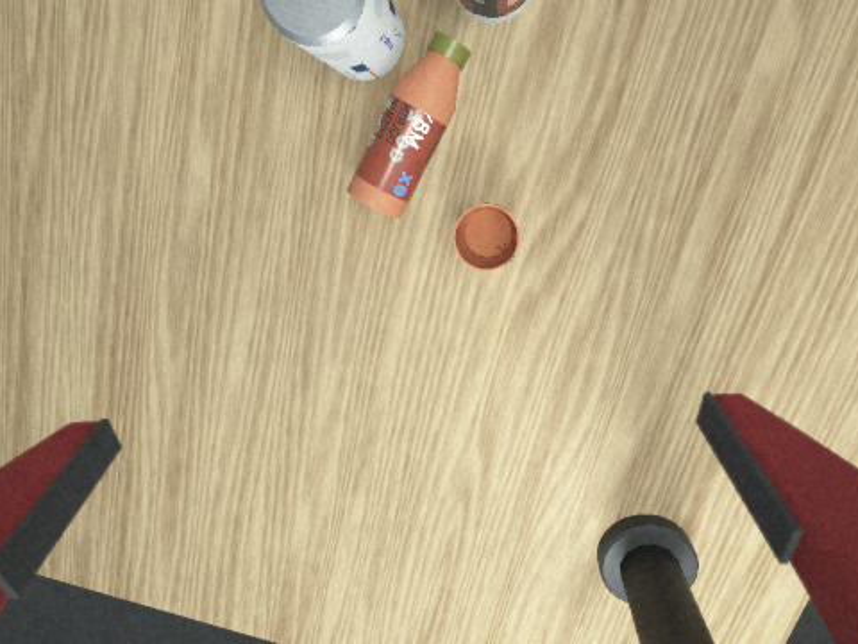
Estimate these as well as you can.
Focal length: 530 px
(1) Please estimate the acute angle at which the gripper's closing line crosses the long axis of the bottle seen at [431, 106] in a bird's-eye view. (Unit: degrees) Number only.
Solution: 59
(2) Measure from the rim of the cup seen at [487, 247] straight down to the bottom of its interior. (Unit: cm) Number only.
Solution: 3.8
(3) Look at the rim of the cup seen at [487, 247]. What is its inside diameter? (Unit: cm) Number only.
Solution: 4.8
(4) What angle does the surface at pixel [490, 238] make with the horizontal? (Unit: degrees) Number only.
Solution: 0
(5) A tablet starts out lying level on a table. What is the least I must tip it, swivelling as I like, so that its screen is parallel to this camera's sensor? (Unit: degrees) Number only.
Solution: 17
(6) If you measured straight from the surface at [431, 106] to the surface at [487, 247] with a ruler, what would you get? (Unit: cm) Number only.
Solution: 12.0
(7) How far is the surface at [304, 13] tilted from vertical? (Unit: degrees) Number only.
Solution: 90
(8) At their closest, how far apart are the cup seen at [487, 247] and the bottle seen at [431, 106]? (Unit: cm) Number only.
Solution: 4.3
